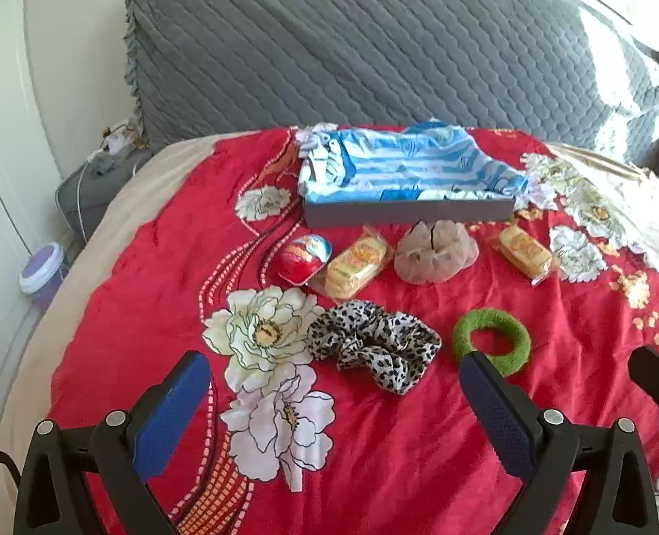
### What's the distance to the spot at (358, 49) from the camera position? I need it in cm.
59.4

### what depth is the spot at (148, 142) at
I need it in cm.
71.8

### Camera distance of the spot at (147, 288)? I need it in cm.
30.8

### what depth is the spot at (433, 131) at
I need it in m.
0.494

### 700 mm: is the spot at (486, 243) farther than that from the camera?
No.

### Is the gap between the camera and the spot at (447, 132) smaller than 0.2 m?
No.

